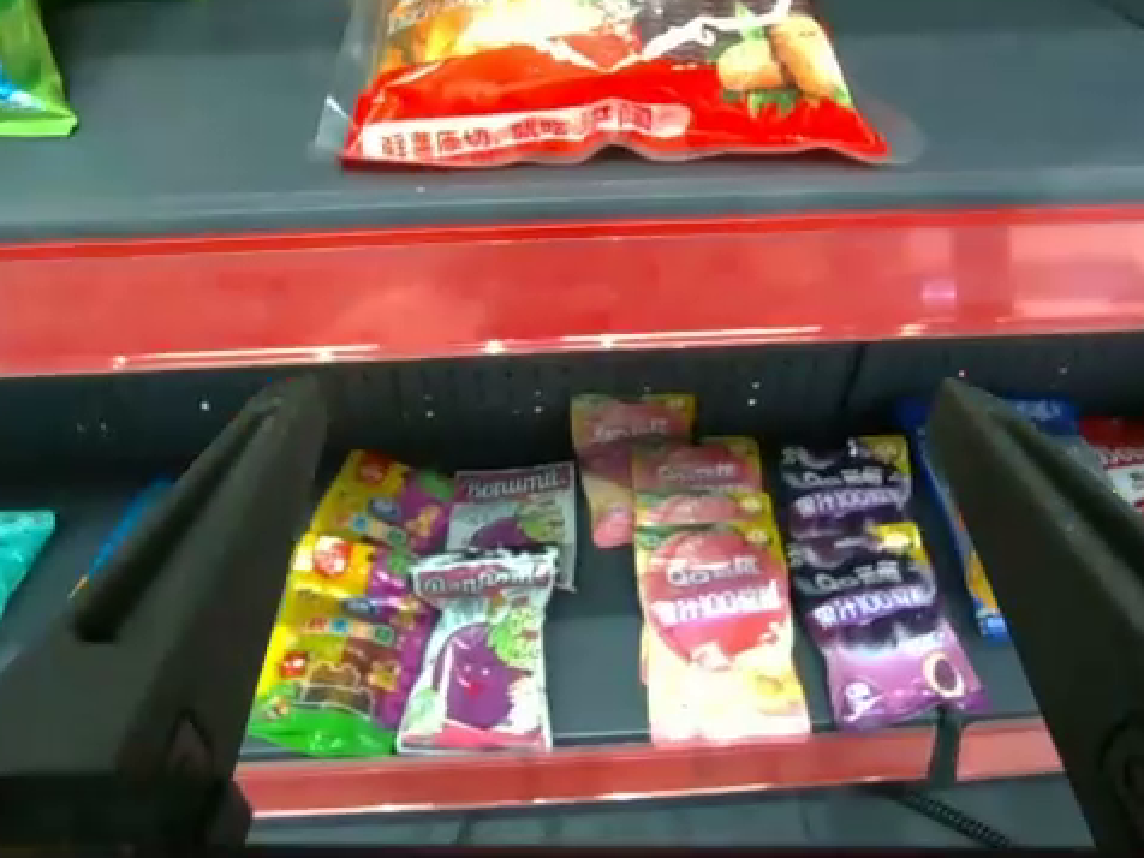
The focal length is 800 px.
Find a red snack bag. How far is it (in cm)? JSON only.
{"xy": [517, 75], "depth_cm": 24.6}
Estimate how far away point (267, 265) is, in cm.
23.8
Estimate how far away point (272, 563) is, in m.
0.102
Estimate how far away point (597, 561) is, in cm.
62.9
